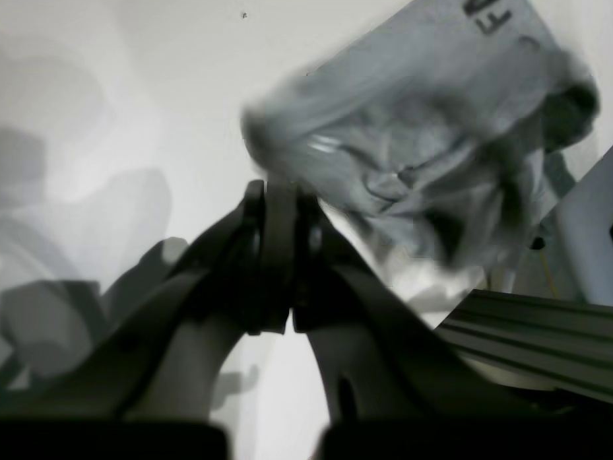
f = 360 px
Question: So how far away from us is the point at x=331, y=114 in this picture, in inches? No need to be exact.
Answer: approximately 12 inches

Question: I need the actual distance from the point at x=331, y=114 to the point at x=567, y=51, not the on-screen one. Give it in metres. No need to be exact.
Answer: approximately 0.39 metres

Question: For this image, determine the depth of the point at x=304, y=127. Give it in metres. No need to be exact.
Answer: approximately 0.28 metres

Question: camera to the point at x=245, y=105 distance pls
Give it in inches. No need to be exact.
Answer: approximately 10 inches

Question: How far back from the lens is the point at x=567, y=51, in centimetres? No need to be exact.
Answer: approximately 48 centimetres

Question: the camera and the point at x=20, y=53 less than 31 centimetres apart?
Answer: yes

